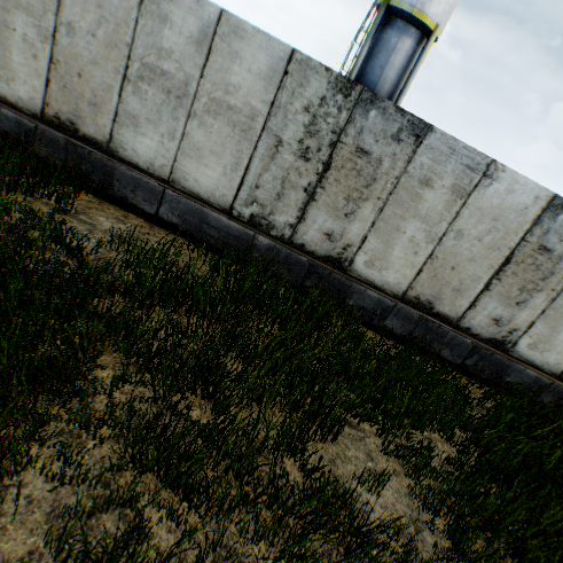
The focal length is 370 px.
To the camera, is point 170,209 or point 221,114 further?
point 170,209

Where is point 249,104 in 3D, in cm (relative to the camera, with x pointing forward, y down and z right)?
(616, -295, -51)

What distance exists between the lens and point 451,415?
213 inches

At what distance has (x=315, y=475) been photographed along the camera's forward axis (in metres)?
3.94

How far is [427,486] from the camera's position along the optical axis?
442cm

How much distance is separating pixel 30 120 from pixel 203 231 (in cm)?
352

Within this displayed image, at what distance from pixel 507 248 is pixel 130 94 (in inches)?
279

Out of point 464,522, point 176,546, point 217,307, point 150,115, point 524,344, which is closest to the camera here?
point 176,546

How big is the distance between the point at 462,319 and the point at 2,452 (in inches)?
274

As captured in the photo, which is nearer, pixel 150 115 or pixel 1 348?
pixel 1 348

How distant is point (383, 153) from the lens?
6.06 meters

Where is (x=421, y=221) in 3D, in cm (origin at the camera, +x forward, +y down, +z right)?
(638, -108, 252)

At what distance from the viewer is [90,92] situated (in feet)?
21.5

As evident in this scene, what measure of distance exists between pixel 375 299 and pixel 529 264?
2.84m

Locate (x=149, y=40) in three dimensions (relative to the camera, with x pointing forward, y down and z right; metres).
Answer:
(6.06, -3.86, -2.08)

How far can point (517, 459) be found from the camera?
4.85 metres

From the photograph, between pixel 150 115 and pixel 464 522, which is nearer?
pixel 464 522

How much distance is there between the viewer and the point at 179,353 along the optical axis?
4.57m

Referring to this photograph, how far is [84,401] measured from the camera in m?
3.34

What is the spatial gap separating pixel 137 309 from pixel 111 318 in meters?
0.88

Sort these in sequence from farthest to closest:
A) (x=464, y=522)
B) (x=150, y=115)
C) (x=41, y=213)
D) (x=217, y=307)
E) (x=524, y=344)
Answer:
(x=524, y=344), (x=150, y=115), (x=41, y=213), (x=217, y=307), (x=464, y=522)

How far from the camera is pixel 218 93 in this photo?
20.3 ft

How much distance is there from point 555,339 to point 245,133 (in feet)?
23.1
